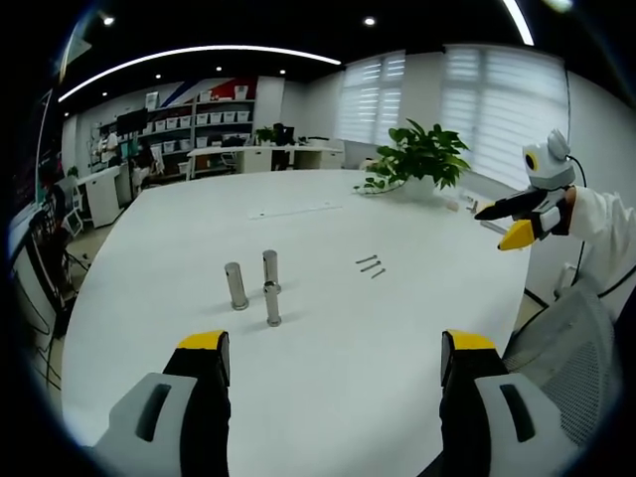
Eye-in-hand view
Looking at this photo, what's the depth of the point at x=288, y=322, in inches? Roughly 9.8 in.
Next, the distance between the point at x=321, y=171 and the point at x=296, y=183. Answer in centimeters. Best guess: 37.4 cm.
